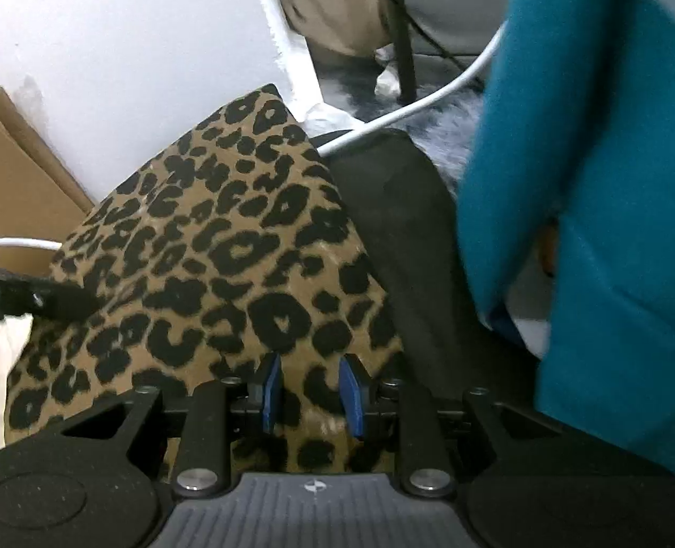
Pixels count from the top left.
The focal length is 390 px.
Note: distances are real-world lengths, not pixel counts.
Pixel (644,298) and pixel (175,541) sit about 10.7 centimeters from each other.
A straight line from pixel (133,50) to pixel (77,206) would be 14.9 centimeters long.
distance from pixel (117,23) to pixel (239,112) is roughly 11.4 centimeters
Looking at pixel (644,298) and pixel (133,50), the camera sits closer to pixel (644,298).
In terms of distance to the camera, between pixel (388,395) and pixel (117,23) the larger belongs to pixel (117,23).
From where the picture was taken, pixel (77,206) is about 29.1 centimeters away.
